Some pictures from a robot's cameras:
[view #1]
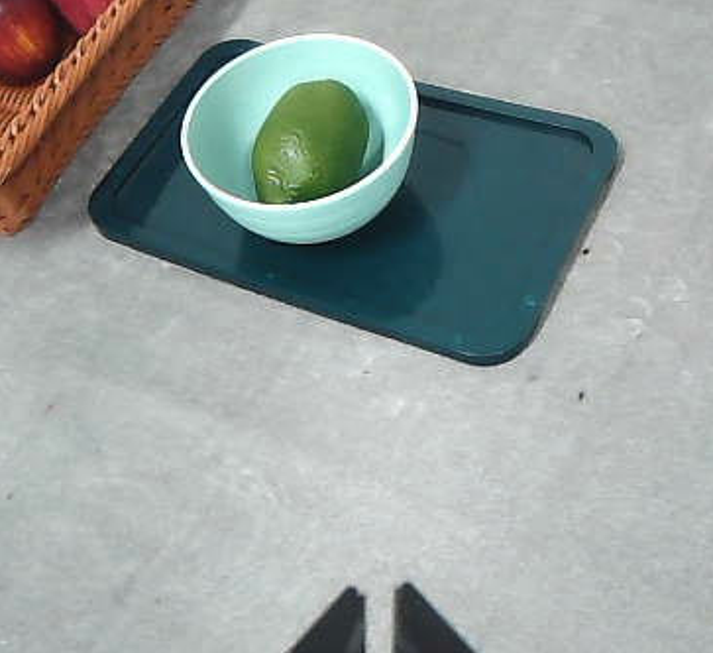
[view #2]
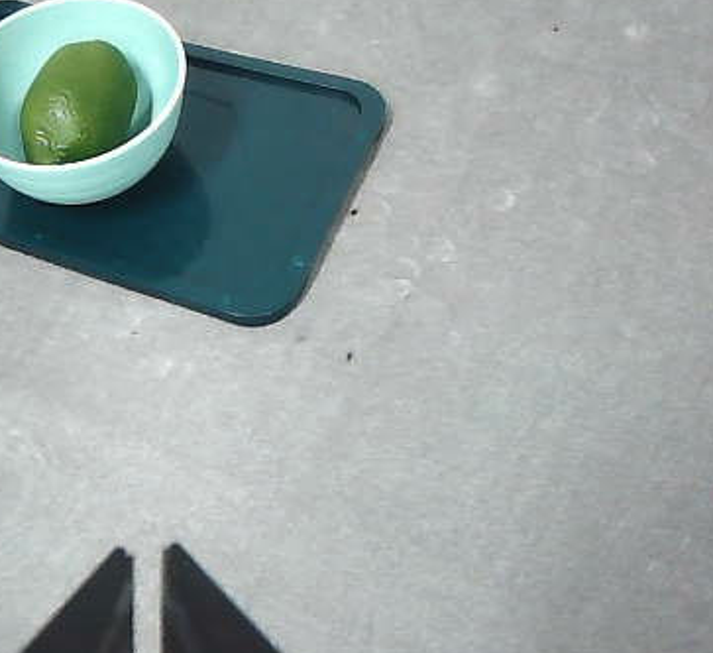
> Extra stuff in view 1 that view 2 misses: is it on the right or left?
left
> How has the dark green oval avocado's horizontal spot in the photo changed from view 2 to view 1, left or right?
right
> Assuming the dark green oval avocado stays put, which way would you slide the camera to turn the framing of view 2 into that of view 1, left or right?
left
